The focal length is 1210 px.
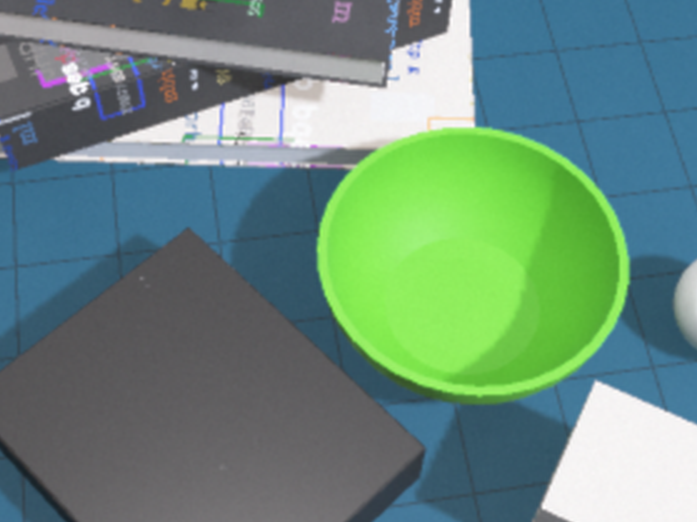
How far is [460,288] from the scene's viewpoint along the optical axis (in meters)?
0.447

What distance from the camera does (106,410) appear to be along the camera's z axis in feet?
1.287

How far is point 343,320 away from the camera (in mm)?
397

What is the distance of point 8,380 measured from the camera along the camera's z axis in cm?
39.7

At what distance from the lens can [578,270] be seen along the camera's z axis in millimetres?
436

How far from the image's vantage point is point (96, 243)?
0.457 meters
